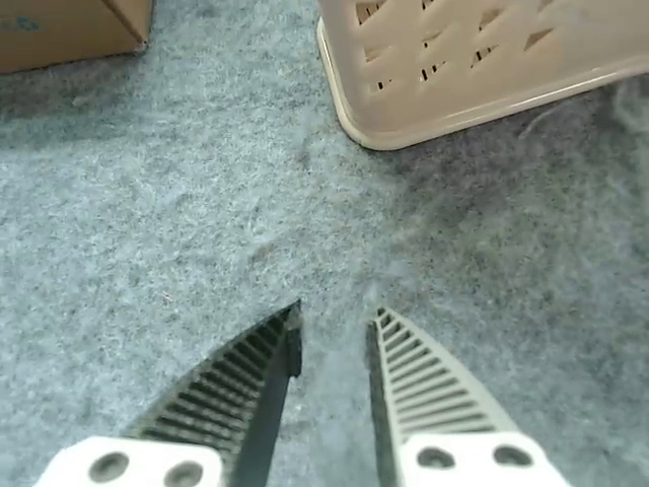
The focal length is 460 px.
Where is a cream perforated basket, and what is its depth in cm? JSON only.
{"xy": [420, 70], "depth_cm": 13.3}
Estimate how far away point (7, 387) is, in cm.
17.4
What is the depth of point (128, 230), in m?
0.182
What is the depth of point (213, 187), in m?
0.179
